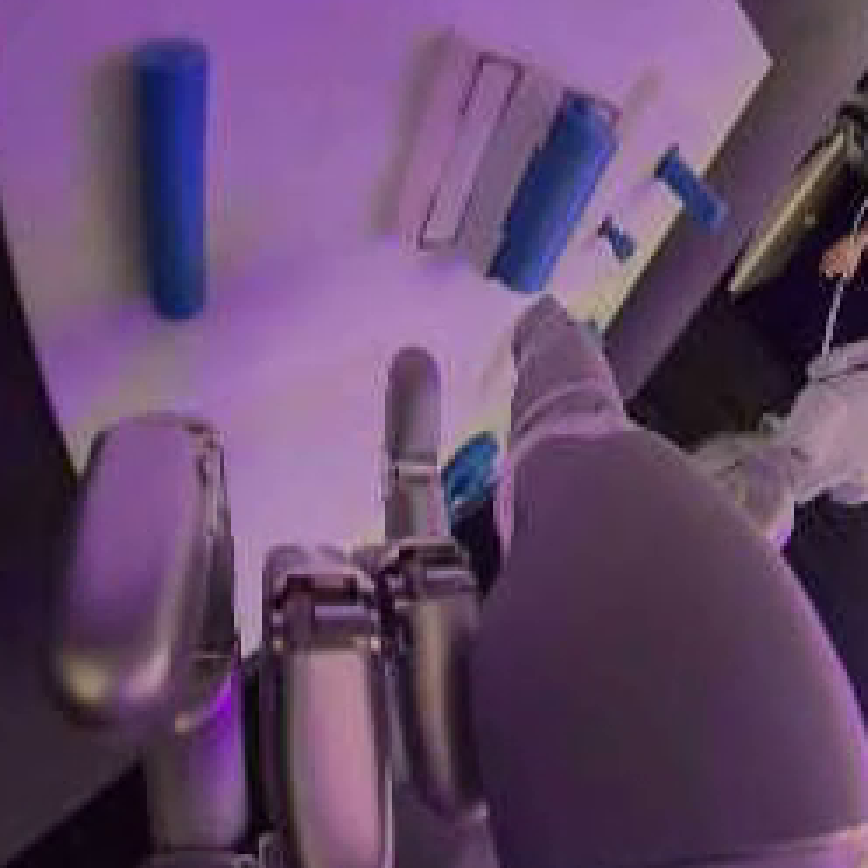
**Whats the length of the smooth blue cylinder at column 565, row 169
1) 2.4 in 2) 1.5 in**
1

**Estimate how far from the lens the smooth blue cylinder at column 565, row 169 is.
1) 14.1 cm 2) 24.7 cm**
1

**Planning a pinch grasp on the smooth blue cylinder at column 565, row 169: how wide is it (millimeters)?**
24 mm

